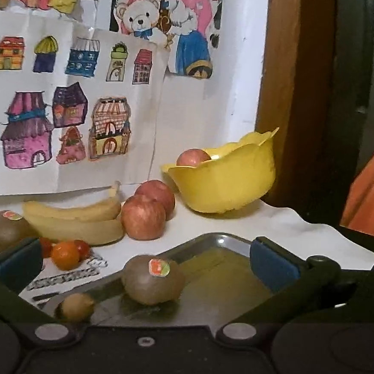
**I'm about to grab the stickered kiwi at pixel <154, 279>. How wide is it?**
6.6 centimetres

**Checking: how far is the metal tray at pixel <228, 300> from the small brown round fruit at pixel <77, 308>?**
16.8 centimetres

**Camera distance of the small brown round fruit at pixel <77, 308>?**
26.9 centimetres

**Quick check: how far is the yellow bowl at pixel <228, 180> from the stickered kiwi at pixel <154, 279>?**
23.6 centimetres

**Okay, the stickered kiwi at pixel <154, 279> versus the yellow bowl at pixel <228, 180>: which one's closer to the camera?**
the stickered kiwi

